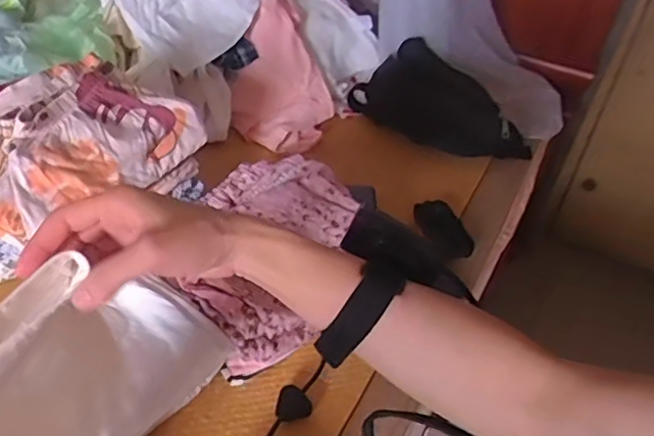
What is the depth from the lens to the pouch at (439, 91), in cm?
106.1
